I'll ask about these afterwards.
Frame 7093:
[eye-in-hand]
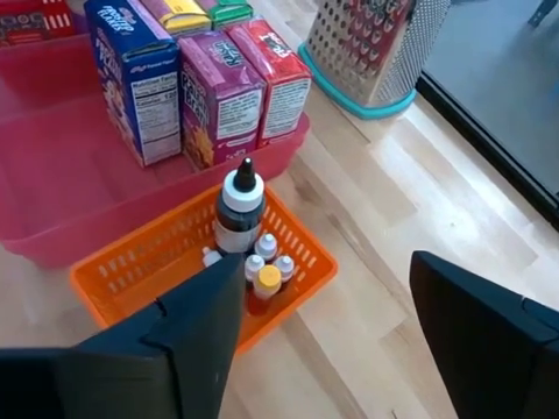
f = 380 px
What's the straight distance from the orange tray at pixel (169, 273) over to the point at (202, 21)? approx. 20.6 centimetres
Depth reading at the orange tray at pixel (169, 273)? approx. 31.7 centimetres
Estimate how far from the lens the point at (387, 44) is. approx. 38.9 centimetres
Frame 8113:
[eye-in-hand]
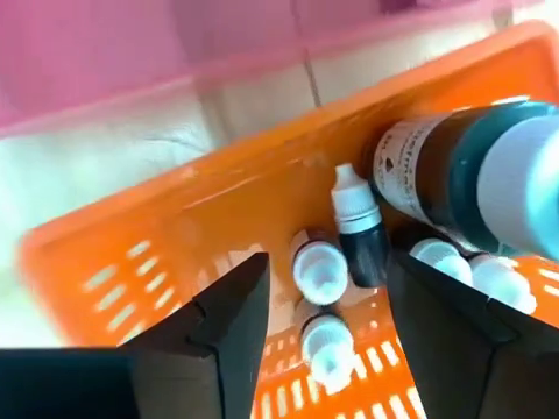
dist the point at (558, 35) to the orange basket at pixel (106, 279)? approx. 14.5 centimetres
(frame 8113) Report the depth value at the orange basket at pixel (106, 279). approx. 12.1 centimetres
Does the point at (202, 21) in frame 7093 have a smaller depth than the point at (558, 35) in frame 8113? no
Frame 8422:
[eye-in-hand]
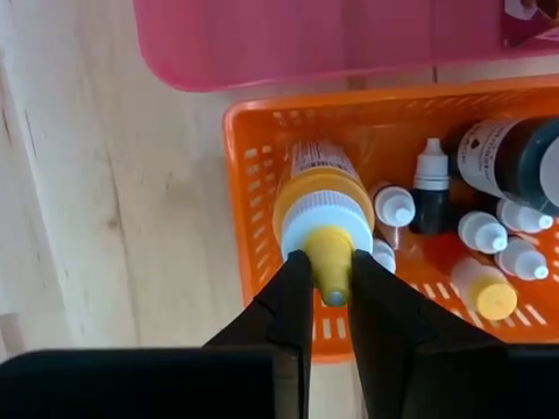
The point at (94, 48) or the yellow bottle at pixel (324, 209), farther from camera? the point at (94, 48)
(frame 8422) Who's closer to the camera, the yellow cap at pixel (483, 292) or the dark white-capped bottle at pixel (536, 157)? the dark white-capped bottle
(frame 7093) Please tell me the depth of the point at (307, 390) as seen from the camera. approx. 28.9 centimetres
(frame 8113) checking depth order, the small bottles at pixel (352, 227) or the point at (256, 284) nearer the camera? the point at (256, 284)
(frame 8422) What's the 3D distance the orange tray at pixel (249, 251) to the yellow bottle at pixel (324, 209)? approx. 6.1 centimetres
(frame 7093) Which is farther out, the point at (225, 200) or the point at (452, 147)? the point at (452, 147)
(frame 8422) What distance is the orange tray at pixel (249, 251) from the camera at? approx. 16.1 centimetres
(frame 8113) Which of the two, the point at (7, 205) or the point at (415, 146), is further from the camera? the point at (7, 205)
